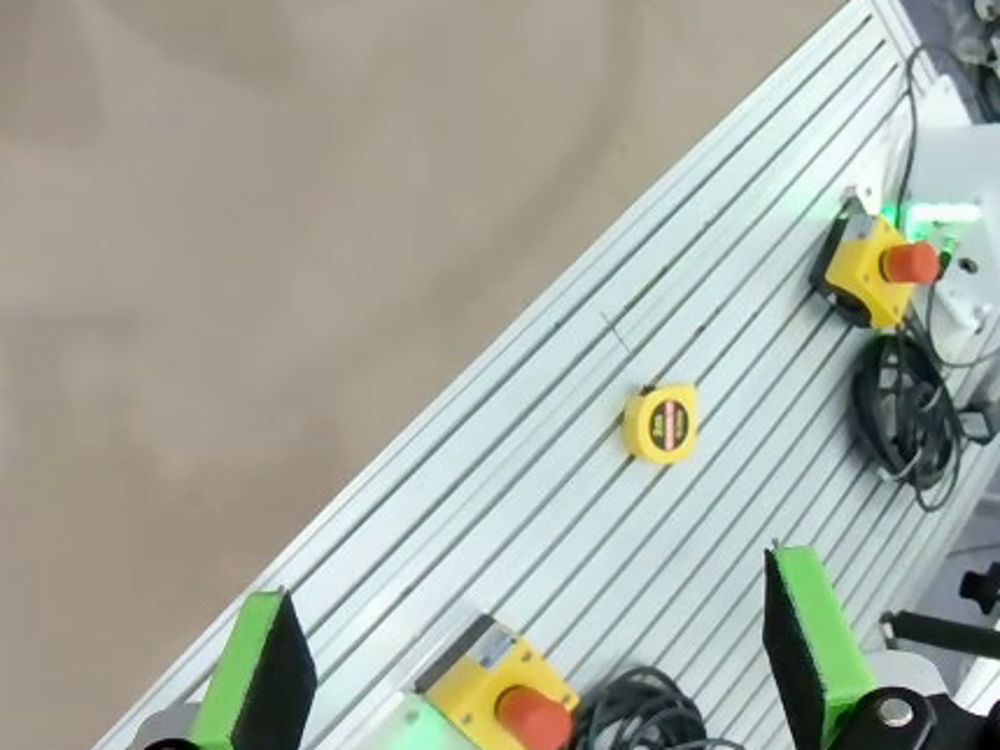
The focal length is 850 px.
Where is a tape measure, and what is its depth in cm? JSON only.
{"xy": [663, 413], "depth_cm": 63.9}
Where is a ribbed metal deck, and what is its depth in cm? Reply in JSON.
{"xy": [511, 511], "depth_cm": 59.9}
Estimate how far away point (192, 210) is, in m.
0.357
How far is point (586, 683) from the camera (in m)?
0.634
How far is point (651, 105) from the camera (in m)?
0.480
